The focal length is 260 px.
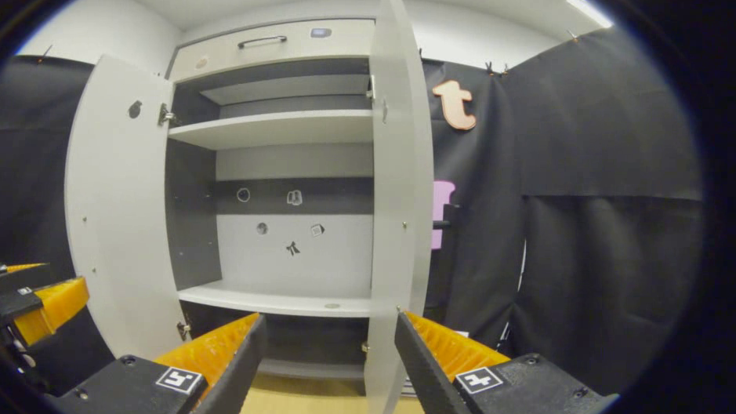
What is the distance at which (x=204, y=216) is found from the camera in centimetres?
26.7

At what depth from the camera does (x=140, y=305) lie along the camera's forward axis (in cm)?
13.2

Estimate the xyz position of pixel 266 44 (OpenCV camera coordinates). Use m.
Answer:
(-0.085, -0.176, 0.175)

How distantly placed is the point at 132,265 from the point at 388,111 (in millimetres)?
226

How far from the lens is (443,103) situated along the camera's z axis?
376 mm

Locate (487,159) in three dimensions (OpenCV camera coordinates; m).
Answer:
(0.203, -0.091, 0.386)

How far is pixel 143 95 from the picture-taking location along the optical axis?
12.7 centimetres

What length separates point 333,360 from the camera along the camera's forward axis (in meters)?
0.242

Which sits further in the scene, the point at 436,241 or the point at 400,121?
the point at 436,241

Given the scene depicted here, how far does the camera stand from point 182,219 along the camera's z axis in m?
0.215

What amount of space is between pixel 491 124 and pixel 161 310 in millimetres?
549

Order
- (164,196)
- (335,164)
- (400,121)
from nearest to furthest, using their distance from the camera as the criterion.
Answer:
(400,121) < (164,196) < (335,164)

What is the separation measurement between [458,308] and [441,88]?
0.431m

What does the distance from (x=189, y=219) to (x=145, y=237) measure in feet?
0.265

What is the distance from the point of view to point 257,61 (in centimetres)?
17.4

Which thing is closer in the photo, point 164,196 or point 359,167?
point 164,196

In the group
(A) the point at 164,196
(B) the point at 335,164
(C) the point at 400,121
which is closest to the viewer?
(C) the point at 400,121

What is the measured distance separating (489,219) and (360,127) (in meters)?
0.288

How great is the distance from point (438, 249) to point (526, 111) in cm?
32.4

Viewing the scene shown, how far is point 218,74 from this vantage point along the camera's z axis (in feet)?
0.590

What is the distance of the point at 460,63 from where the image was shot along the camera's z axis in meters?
0.384

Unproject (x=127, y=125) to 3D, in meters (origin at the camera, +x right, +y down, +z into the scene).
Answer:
(-0.180, -0.078, 0.117)

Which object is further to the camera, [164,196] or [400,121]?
[164,196]
